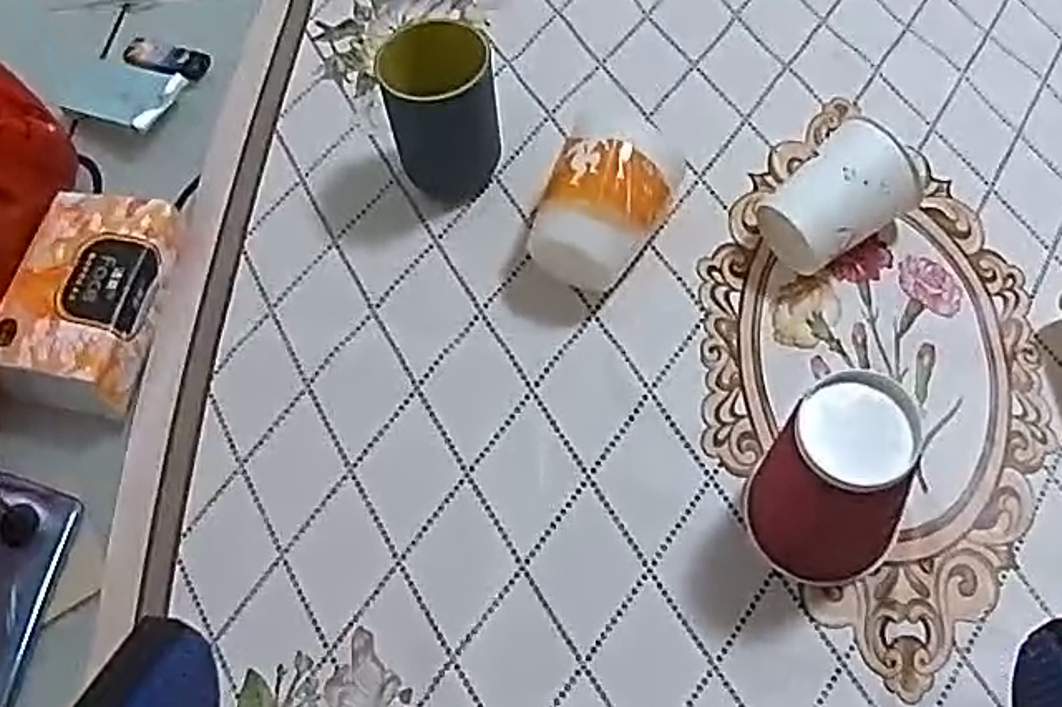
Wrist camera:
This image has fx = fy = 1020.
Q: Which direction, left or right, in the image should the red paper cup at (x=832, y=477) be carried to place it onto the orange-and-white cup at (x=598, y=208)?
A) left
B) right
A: A) left
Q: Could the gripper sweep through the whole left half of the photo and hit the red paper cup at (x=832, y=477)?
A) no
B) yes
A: A) no
